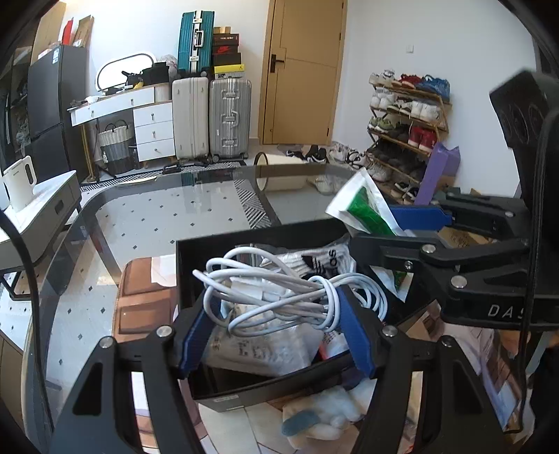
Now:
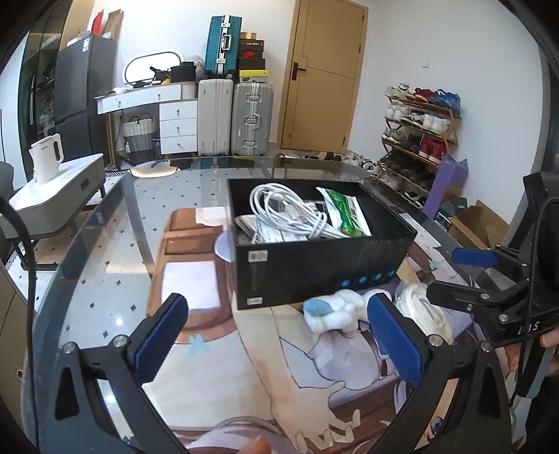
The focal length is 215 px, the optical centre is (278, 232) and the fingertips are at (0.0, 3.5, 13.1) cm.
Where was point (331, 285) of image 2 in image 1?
[318, 380]
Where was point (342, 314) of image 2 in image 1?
[331, 428]
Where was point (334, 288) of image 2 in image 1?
[321, 385]
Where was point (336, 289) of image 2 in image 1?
[325, 387]
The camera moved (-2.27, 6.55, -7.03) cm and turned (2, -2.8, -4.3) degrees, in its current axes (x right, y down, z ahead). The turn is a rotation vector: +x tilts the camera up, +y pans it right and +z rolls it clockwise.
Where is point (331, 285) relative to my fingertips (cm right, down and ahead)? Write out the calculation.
Match in image 1: (318, 380)
Lens distortion: too large to triangulate
Depth by eye ≈ 19.2 cm
Right of the camera ≈ 4.9 cm
Down from the camera ≈ 4.9 cm
From the fingertips = (right, down, depth) - fingertips = (4.9, 4.9, 19.2) - (0.0, 3.5, 13.1) = (4.9, 1.4, 6.1) cm
Is that point where the fingertips would close? no
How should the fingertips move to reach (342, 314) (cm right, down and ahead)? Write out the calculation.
Match in image 1: (331, 428)
Lens distortion: too large to triangulate
Depth by eye ≈ 15.3 cm
Right of the camera ≈ 5.0 cm
Down from the camera ≈ 6.3 cm
From the fingertips = (right, down, depth) - fingertips = (5.0, 6.3, 15.3) - (0.0, 3.5, 13.1) = (5.0, 2.8, 2.2) cm
Is that point where the fingertips would close? no
